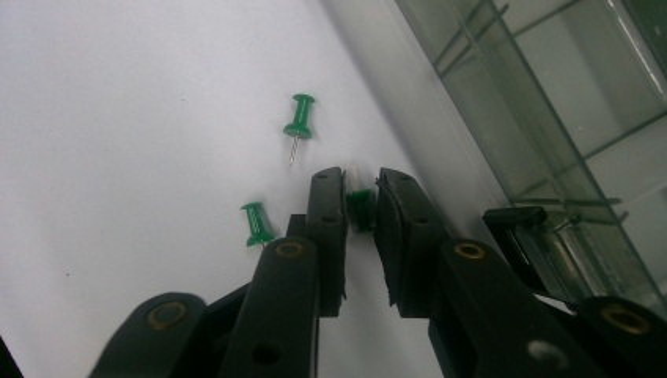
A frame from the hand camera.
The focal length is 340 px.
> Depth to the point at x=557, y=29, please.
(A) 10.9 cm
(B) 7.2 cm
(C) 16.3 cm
(A) 10.9 cm
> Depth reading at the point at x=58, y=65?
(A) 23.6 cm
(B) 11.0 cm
(B) 11.0 cm
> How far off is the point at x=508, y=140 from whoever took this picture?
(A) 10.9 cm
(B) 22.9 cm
(A) 10.9 cm
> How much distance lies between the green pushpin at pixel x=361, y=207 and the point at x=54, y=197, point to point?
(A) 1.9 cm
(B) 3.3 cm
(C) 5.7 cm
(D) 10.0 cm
(D) 10.0 cm
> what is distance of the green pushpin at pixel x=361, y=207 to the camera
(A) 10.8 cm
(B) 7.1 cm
(A) 10.8 cm
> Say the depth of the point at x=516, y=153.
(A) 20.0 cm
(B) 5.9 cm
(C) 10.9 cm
(C) 10.9 cm
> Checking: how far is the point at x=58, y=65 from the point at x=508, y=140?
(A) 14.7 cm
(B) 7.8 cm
(A) 14.7 cm
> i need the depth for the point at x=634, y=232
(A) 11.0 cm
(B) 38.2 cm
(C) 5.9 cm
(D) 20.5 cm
(A) 11.0 cm
